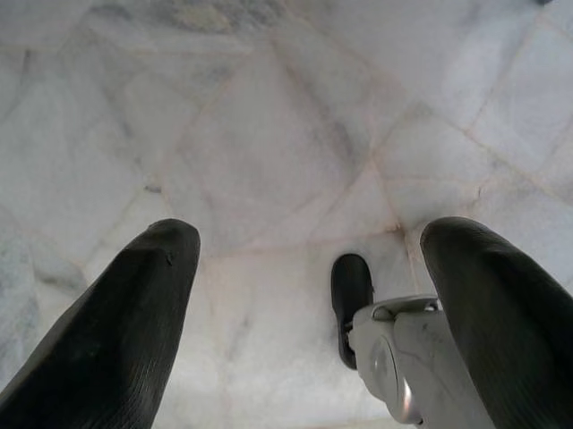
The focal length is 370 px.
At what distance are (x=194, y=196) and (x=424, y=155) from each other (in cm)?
42.4

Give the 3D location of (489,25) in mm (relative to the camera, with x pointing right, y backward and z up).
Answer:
(379, -682, 353)

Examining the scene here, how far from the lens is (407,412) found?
0.842 ft

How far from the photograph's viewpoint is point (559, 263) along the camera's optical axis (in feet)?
2.066

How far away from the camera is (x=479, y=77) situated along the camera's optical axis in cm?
67.1

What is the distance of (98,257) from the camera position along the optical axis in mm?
667

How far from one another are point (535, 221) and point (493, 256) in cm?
68.9

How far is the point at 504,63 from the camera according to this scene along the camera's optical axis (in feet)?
2.207

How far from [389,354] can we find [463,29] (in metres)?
0.652

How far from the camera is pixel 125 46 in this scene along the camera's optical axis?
70.6 cm

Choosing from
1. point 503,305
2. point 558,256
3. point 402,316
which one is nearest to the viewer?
point 503,305

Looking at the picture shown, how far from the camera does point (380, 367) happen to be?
1.021ft

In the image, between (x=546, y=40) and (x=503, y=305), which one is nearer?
(x=503, y=305)

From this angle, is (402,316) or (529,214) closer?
(402,316)

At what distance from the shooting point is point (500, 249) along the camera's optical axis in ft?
0.249

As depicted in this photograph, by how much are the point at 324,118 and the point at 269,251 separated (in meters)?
0.264

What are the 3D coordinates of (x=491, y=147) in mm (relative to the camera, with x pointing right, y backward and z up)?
(369, -656, 117)

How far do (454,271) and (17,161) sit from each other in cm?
82.7

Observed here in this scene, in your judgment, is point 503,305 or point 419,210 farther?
point 419,210

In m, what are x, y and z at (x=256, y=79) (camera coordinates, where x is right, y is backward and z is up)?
(-0.059, -0.684, 0.251)

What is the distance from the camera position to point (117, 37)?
27.92 inches

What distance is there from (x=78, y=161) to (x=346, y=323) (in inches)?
22.49

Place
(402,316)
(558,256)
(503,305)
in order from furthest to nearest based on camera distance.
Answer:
(558,256) > (402,316) > (503,305)
